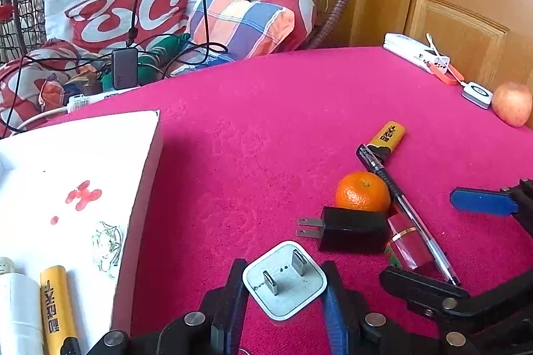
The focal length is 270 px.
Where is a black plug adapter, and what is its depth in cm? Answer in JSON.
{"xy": [341, 229], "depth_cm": 16.3}
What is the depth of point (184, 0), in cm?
59.6
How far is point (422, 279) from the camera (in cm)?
11.9
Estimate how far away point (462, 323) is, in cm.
9.0
